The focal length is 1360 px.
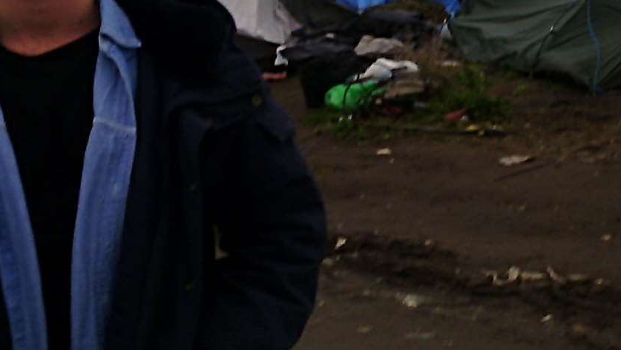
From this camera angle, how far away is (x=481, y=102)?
10588mm

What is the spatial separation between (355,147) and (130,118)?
7780mm

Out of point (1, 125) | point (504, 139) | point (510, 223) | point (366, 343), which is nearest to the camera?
point (1, 125)

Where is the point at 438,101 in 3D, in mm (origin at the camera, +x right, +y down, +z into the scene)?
(1017, -586, 10781)

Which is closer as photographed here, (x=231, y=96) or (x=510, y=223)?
(x=231, y=96)

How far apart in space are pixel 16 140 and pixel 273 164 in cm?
45

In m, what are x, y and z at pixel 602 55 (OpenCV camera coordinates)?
(2.44, -1.00, 11.25)

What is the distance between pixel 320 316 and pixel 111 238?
14.1 feet

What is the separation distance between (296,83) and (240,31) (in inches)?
36.9

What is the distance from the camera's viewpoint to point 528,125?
10300 mm

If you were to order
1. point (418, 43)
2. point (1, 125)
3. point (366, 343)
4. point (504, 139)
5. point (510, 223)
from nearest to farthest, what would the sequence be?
point (1, 125), point (366, 343), point (510, 223), point (504, 139), point (418, 43)

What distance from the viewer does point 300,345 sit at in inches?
242

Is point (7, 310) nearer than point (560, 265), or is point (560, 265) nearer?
point (7, 310)

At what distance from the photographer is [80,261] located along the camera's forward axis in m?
2.34

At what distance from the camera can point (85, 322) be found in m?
2.36

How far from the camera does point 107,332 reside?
7.77ft

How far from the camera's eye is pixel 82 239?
2340 mm

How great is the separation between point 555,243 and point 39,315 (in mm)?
5392

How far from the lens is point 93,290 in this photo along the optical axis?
92.6 inches

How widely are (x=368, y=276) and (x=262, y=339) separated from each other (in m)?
4.80

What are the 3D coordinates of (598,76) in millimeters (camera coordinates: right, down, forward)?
(2362, -809, 11069)

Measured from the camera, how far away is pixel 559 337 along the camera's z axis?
6.12 meters

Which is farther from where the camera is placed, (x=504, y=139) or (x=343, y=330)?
(x=504, y=139)
